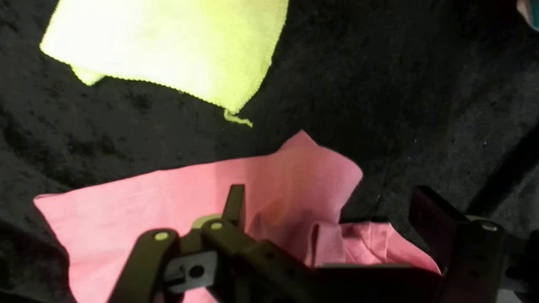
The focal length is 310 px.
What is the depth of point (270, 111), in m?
0.212
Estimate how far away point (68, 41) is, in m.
0.172
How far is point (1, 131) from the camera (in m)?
0.204
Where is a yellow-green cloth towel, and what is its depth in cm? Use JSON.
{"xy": [193, 45], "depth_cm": 17.4}
